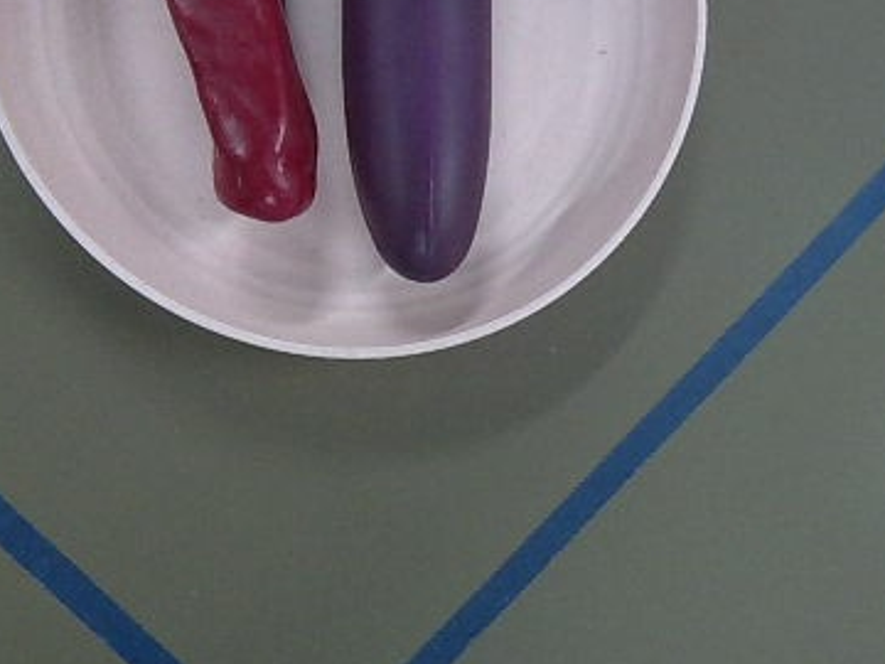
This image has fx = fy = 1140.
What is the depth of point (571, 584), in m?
0.344
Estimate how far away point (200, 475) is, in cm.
32.9
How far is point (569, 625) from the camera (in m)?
0.344
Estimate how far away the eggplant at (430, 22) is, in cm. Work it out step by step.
Real span ≈ 3.9 cm
Endpoints: (342, 22), (490, 23)
Apparent span = √((490 - 342)² + (23 - 22)²) = 148 px
Depth = focal length · real span / apparent span = 1140 · 3.9 / 148 = 30.0 cm
